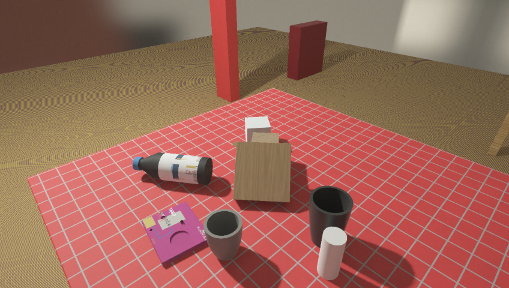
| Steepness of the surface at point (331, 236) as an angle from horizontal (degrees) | 0 |
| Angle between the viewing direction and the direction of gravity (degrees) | 58 |
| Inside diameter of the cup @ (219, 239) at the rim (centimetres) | 5 |
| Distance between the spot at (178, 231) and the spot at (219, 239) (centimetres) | 12 |
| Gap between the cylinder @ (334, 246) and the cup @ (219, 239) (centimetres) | 12 |
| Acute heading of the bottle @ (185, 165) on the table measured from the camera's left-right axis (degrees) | 11 |
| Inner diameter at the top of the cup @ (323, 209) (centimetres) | 6 |
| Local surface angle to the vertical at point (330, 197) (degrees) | 3 |
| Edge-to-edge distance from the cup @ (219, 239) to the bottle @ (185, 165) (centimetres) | 13 |
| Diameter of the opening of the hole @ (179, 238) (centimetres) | 3 |
